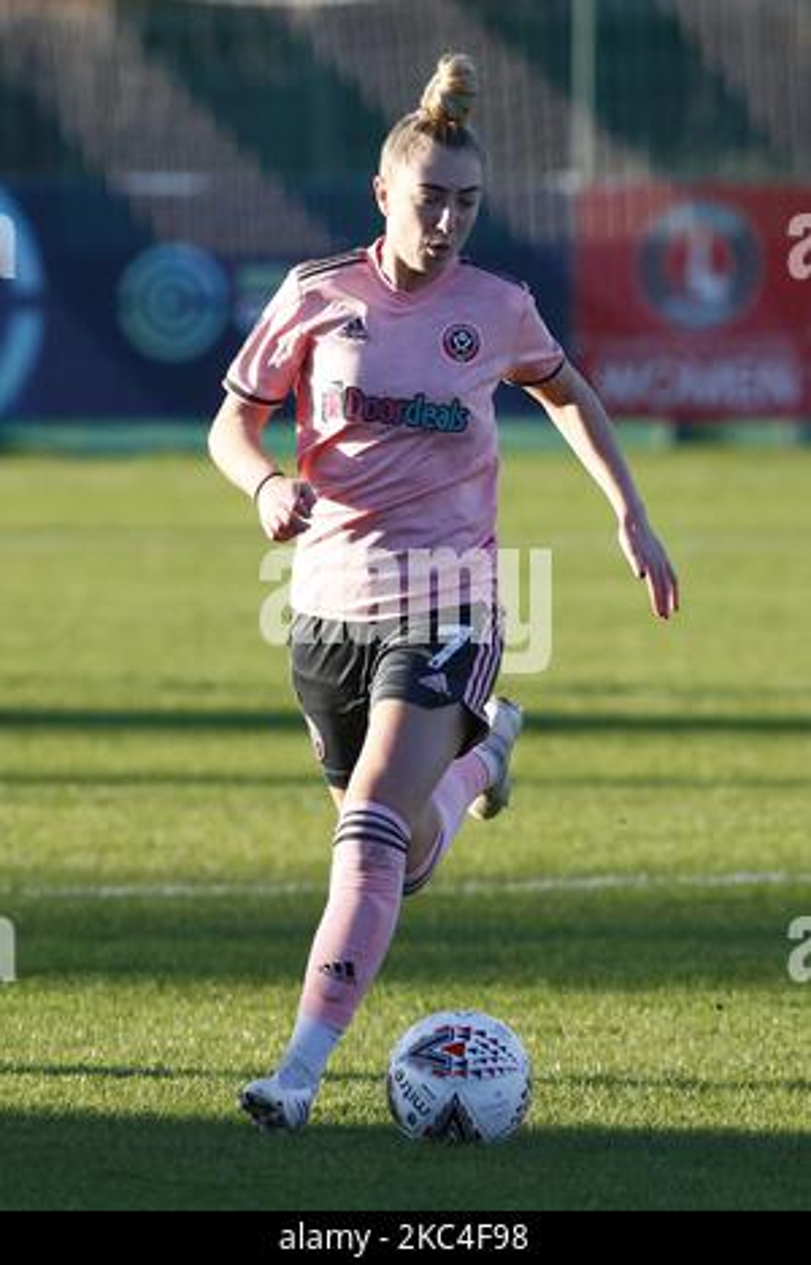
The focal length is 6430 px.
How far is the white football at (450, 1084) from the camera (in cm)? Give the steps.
Edges: (386, 1076), (532, 1076)
True span ≈ 29.6 cm
Span in the image = 532 − 386 = 146 px
Depth = focal length × true span ÷ span in the image = 6430 × 29.6 ÷ 146 = 1303.6 cm
